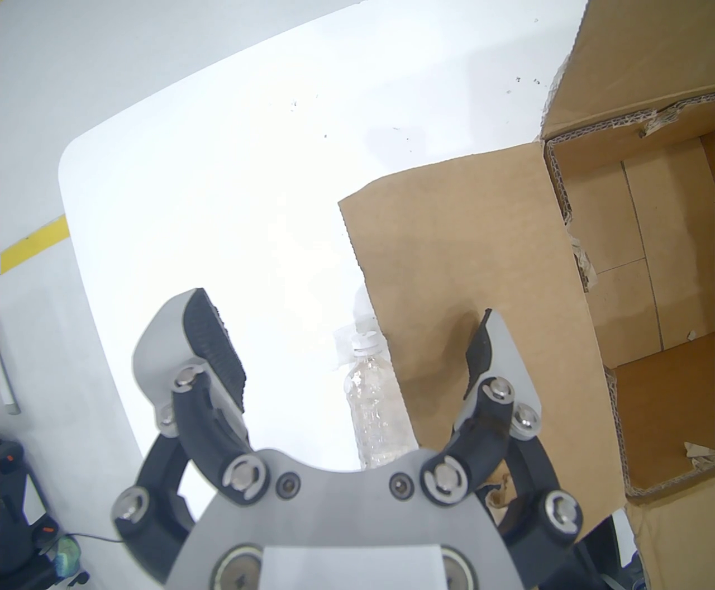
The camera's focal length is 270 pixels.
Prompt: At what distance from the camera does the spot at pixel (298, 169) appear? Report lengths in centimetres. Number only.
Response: 31.6

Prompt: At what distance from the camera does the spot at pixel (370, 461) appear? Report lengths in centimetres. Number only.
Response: 33.5

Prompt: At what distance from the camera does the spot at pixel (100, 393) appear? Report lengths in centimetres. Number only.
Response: 109.3

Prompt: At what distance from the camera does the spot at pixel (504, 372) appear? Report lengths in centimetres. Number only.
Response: 9.0

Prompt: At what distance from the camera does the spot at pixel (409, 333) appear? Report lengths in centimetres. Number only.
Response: 14.4

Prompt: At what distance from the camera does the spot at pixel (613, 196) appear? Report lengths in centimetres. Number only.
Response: 27.4

